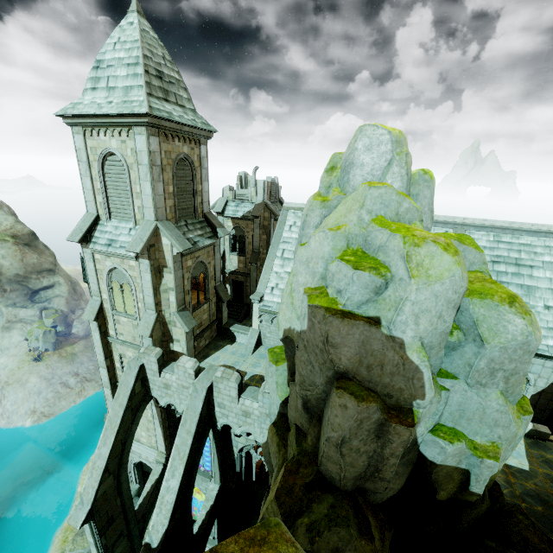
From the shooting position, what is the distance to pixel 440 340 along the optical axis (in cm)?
686

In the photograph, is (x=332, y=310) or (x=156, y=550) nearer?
(x=332, y=310)

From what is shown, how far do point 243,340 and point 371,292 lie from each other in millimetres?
14782

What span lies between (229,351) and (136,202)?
11.0 meters

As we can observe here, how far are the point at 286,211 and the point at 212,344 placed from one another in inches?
453

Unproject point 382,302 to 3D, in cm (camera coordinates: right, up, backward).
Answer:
(263, -65, -687)

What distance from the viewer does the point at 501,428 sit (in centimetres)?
775

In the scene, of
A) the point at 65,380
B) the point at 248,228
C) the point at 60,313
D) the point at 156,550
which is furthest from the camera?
the point at 60,313

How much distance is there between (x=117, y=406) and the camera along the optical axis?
1454 cm

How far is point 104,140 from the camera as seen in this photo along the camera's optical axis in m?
13.9

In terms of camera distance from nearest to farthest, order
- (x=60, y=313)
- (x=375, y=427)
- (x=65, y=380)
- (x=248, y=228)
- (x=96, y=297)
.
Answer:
1. (x=375, y=427)
2. (x=96, y=297)
3. (x=248, y=228)
4. (x=65, y=380)
5. (x=60, y=313)

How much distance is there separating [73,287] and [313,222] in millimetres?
71265

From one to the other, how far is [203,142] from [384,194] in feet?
42.9

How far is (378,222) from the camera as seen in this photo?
7594 mm

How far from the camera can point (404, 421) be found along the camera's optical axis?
661 cm

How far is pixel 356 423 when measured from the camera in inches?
256

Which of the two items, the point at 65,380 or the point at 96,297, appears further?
the point at 65,380

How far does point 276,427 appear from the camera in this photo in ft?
36.0

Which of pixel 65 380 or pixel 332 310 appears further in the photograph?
pixel 65 380

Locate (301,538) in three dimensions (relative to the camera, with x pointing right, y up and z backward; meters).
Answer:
(0.62, -6.58, -6.94)

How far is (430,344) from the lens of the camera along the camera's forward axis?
270 inches

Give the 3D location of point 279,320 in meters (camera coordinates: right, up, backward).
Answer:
(0.11, -1.66, -10.30)

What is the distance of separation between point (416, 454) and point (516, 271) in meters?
14.0
